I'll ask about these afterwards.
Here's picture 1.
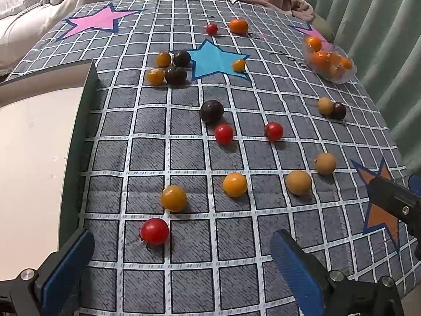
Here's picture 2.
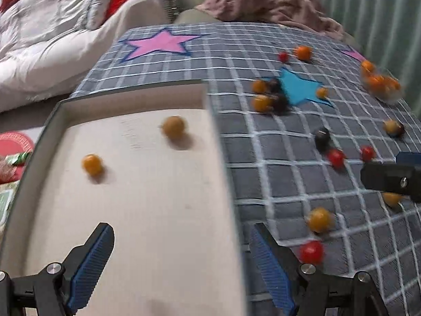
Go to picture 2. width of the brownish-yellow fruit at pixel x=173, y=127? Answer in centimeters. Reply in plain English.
To grasp the brownish-yellow fruit at pixel x=173, y=127, the gripper must open about 2.7 cm.

